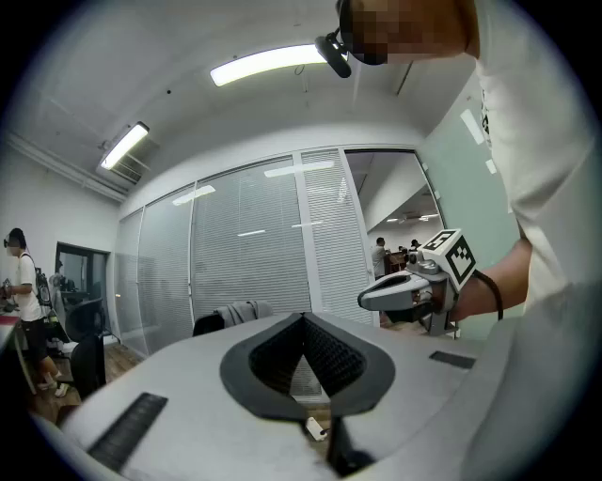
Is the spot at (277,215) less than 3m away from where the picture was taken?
yes

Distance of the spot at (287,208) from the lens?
approx. 1.31m

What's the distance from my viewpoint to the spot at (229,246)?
approx. 1.29m

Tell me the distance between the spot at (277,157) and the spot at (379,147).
approx. 1.17m

